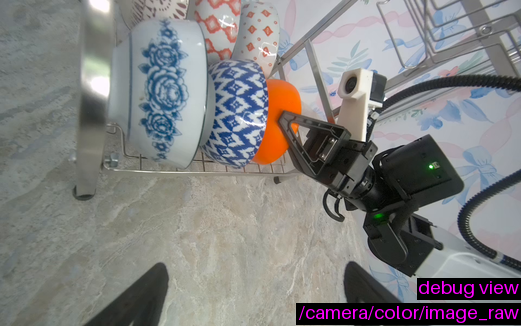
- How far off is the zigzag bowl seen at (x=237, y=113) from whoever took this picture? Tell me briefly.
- Somewhere near 6 inches.
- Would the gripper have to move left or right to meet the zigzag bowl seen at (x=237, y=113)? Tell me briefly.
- Should be left.
